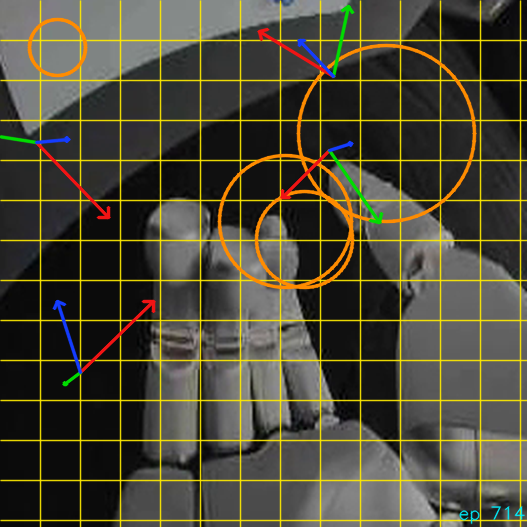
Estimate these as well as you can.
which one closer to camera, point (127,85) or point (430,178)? point (127,85)
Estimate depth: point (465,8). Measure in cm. 80.8
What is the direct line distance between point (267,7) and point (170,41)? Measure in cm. 10.4
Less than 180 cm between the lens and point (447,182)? Yes.
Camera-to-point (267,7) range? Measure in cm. 22.9
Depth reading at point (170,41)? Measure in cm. 19.2
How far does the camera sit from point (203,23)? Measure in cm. 20.0
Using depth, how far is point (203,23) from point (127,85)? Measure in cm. 7.3
